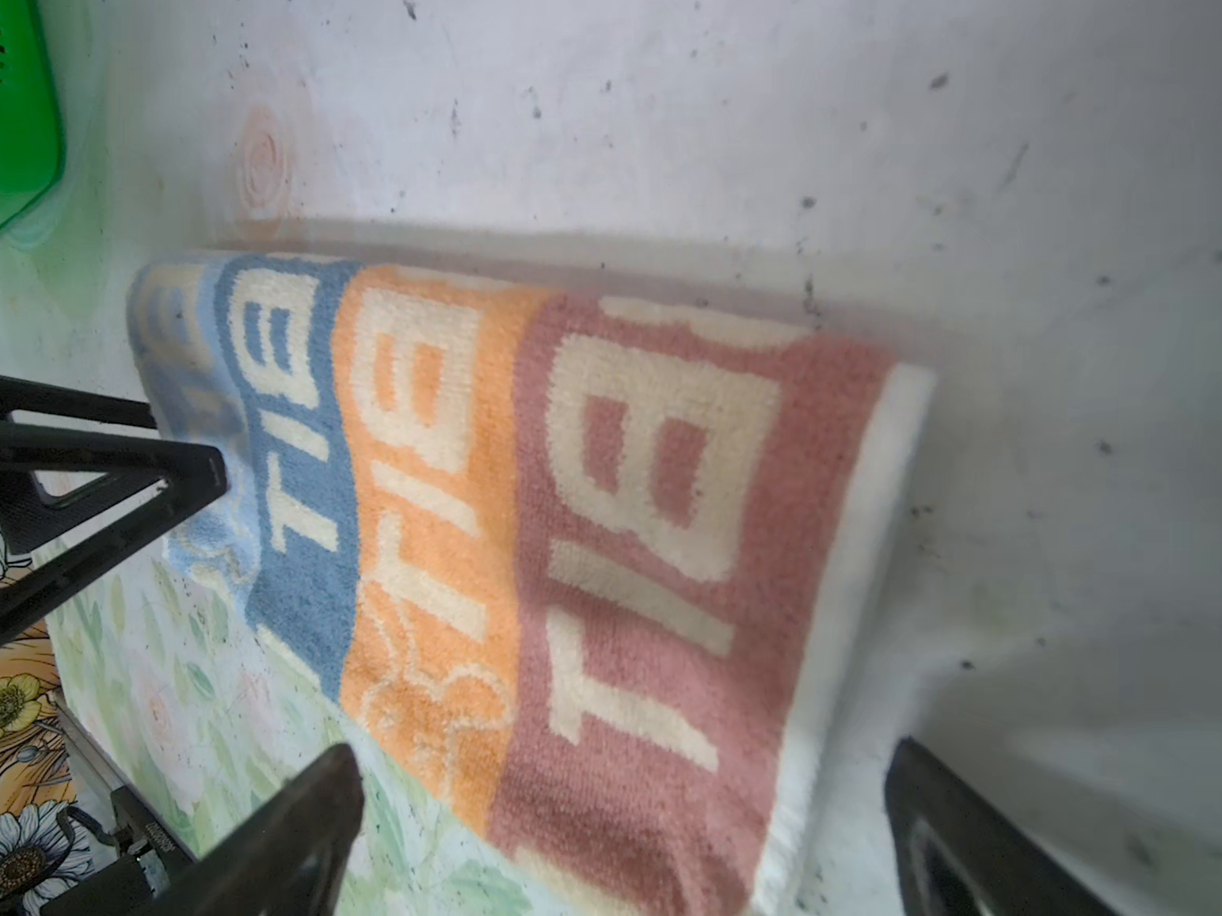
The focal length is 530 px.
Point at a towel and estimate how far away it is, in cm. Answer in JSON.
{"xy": [550, 525], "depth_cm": 11.2}
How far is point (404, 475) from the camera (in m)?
0.134
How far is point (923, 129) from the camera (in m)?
0.082
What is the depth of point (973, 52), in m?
0.078
